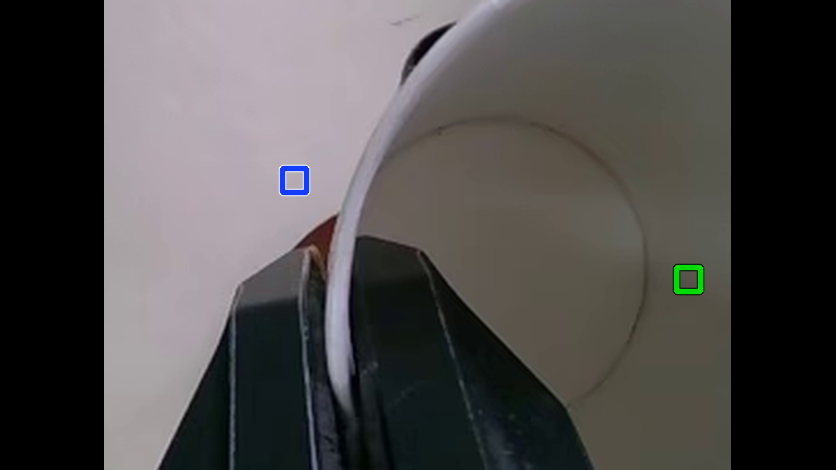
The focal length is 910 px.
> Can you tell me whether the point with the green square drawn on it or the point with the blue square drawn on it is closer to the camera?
the point with the green square drawn on it
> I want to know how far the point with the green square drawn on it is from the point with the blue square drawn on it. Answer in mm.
162 millimeters
